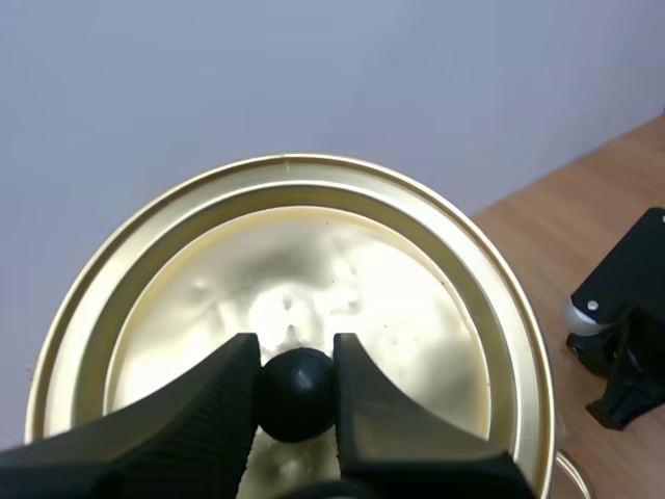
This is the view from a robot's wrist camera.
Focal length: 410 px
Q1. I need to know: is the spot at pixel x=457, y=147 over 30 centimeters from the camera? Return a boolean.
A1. true

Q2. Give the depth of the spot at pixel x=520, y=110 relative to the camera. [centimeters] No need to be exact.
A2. approx. 47 centimeters

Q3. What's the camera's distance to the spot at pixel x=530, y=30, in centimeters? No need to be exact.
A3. approx. 40 centimeters

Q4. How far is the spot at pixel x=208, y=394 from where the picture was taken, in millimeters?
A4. approx. 85 millimeters

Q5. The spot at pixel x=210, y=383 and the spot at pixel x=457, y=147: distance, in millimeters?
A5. approx. 425 millimeters

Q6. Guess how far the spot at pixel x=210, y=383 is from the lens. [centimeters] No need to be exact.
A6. approx. 9 centimeters

